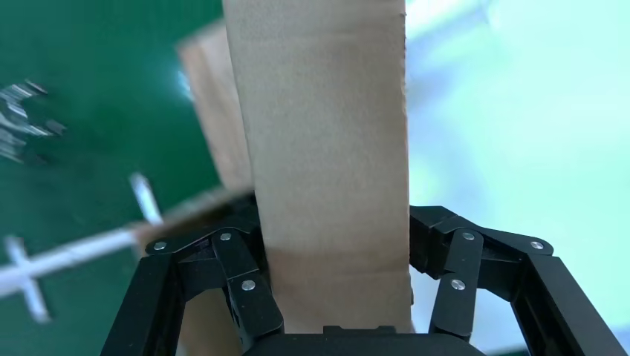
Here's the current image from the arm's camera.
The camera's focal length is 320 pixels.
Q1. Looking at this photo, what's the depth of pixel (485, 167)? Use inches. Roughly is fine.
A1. Maybe 20 inches.

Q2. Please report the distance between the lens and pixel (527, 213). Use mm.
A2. I'd estimate 497 millimetres.

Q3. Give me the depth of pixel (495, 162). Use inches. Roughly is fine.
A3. Pixel (495, 162) sits about 19 inches away.

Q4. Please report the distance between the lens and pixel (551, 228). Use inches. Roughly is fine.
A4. 19 inches or so.

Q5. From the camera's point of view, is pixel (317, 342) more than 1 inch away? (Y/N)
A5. Y

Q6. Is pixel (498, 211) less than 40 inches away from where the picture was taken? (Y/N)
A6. Y

